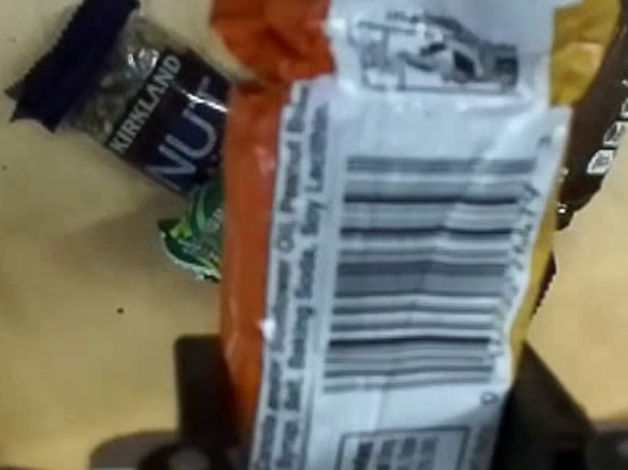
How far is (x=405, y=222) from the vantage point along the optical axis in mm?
138

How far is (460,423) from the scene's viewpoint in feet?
0.50

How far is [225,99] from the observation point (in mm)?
301

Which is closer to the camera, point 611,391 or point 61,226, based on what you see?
point 61,226

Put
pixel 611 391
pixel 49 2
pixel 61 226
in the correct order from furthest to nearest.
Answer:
pixel 611 391
pixel 61 226
pixel 49 2

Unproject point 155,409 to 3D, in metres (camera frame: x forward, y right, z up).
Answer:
(0.350, -0.051, -0.056)

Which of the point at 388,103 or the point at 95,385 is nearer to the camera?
the point at 388,103

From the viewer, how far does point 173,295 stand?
0.34 m

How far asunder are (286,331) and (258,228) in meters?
0.01

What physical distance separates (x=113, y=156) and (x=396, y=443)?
188 mm

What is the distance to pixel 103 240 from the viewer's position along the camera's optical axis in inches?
12.91

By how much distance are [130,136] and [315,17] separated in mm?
177

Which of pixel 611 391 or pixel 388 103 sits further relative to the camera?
pixel 611 391

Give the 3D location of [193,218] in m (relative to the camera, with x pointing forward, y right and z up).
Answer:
(0.294, -0.032, 0.004)

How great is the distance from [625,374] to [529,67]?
23.9cm

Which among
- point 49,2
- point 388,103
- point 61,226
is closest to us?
point 388,103

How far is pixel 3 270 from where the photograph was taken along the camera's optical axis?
0.33 m

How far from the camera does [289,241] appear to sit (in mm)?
138

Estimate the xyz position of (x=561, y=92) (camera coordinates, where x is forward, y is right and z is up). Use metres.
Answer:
(0.138, 0.028, 0.017)

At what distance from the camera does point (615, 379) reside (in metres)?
0.36

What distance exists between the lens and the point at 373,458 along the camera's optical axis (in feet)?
0.50

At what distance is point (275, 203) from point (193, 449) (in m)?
0.03

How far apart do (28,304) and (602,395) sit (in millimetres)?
179
